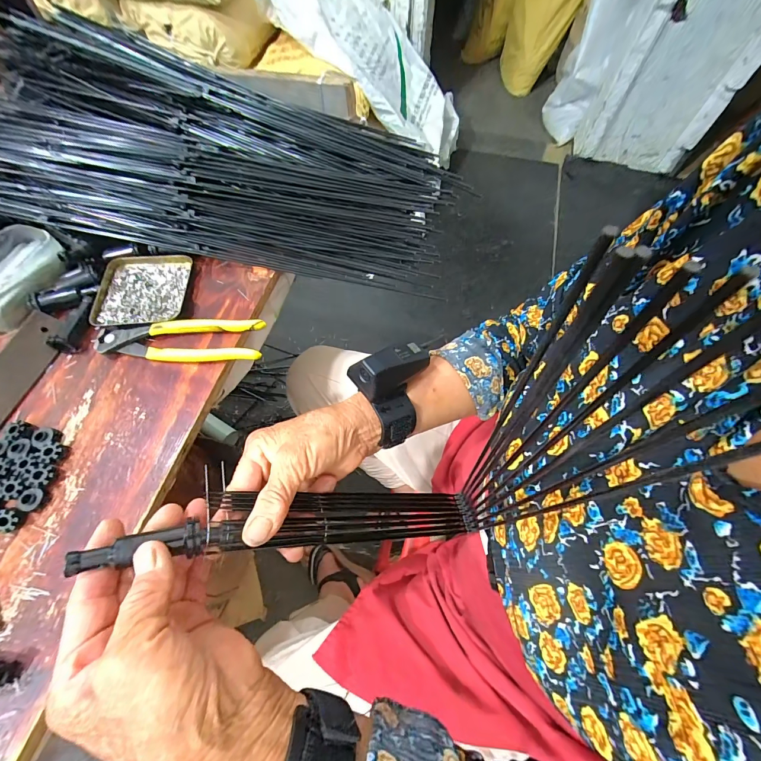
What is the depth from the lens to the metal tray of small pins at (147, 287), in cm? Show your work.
Opposite edges: (97, 291), (187, 291)
True size across the view ≈ 10.3 cm
Size in the image = 187 - 97 = 90 px
Focal length ≈ 330 px
Distance from the camera = focal length * true size / size in the image = 330 * 10.3 / 90 = 37.8 cm
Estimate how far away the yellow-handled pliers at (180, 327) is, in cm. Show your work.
Opposite edges: (97, 351), (259, 351)
True size across the view ≈ 17.1 cm
Size in the image = 259 - 97 = 162 px
Distance from the camera = focal length * true size / size in the image = 330 * 17.1 / 162 = 34.8 cm
